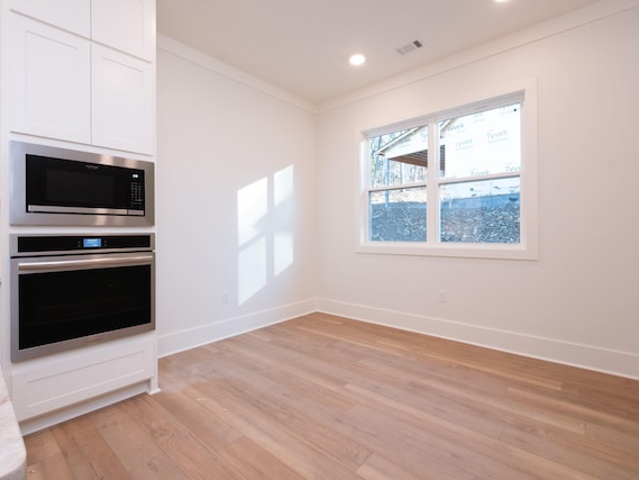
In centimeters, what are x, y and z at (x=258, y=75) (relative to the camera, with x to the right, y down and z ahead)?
(-71, -190, 387)

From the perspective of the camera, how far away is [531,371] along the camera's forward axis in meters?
2.74

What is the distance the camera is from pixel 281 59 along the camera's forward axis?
351cm

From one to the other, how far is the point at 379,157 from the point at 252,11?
2.20 metres

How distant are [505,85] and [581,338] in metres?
2.33

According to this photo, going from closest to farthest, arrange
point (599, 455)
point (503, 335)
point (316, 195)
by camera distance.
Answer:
point (599, 455)
point (503, 335)
point (316, 195)

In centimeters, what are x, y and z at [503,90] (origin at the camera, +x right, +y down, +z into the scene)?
(173, -141, 321)

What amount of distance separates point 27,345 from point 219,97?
9.12ft

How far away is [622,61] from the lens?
2676 mm

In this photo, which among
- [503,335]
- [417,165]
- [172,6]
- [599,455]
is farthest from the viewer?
[417,165]

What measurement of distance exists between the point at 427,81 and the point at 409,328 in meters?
2.75

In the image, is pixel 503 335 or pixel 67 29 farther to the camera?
pixel 503 335

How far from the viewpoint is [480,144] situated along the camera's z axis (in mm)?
3492

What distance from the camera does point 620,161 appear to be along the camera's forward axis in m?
2.68

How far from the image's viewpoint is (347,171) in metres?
4.44

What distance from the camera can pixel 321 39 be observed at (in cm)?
319

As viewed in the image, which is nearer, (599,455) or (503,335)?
(599,455)

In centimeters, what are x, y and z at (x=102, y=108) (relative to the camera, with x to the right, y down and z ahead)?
(-139, -84, 211)

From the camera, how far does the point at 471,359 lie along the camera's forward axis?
3001 millimetres

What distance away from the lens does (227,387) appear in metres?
2.45

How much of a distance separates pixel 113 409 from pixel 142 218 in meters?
1.26

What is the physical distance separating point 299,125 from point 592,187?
10.6 ft

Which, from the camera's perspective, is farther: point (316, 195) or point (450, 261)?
point (316, 195)
